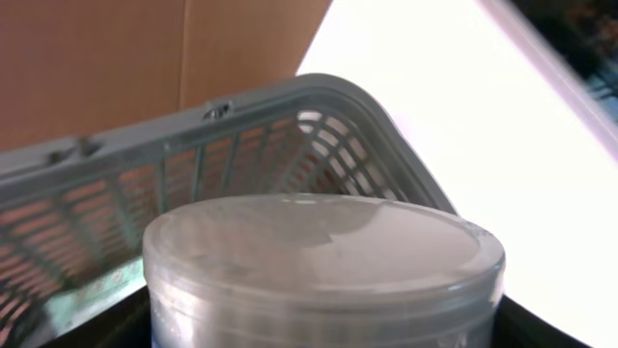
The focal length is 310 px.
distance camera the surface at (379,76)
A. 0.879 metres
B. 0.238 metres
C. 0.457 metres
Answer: C. 0.457 metres
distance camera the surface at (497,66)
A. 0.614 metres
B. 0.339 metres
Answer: B. 0.339 metres
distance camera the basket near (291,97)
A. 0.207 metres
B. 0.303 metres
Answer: B. 0.303 metres
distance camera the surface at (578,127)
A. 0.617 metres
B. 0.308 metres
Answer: B. 0.308 metres
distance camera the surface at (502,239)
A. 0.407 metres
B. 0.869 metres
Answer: A. 0.407 metres
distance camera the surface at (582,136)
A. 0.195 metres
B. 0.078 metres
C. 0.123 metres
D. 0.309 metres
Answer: D. 0.309 metres
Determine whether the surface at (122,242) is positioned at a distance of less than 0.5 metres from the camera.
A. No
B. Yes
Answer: B. Yes
